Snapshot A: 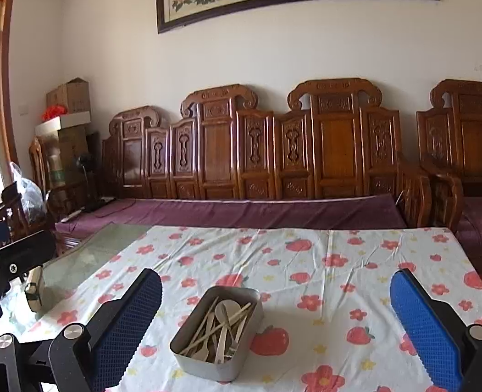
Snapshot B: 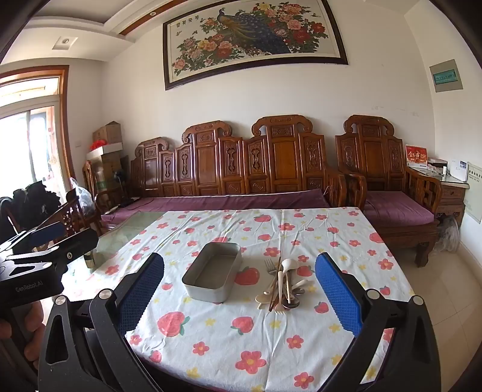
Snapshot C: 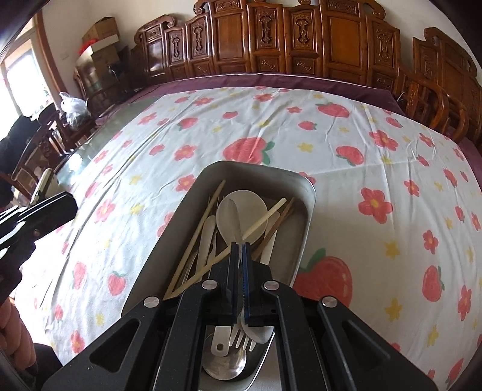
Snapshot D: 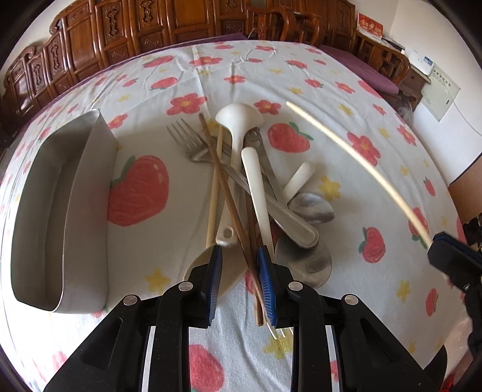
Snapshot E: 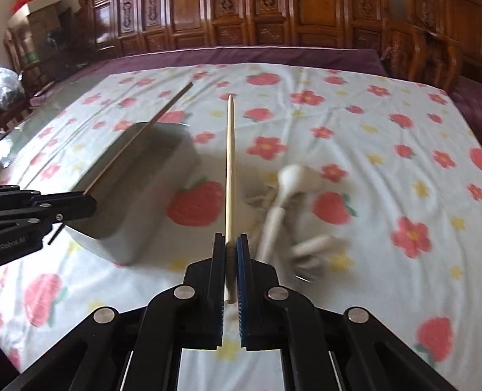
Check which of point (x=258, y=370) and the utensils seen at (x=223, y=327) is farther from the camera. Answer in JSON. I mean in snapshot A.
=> {"estimate": "utensils seen at (x=223, y=327)"}
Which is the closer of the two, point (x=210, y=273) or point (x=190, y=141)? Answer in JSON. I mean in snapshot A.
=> {"estimate": "point (x=210, y=273)"}
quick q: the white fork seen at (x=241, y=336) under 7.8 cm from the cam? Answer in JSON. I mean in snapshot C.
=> {"estimate": false}
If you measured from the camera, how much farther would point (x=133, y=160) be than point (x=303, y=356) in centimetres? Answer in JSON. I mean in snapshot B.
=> {"estimate_cm": 169.1}
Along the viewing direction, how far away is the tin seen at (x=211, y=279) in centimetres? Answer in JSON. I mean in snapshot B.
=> {"estimate_cm": 51.4}
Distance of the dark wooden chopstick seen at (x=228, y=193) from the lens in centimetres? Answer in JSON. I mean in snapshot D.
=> {"estimate_cm": 15.0}
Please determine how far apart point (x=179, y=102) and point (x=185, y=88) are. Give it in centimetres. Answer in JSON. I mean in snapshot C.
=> {"estimate_cm": 61.2}
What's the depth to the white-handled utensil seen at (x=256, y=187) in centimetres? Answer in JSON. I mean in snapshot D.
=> {"estimate_cm": 14.0}
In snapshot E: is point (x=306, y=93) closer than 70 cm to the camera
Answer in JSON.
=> {"estimate": true}
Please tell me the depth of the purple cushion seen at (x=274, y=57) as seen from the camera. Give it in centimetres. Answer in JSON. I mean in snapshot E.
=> {"estimate_cm": 96.2}
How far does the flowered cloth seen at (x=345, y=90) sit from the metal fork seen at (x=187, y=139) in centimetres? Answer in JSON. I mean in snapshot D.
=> {"estimate_cm": 31.7}
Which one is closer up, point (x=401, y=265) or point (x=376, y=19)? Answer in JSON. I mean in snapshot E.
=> {"estimate": "point (x=401, y=265)"}
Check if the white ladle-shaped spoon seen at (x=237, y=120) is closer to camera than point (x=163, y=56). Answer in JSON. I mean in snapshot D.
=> {"estimate": true}
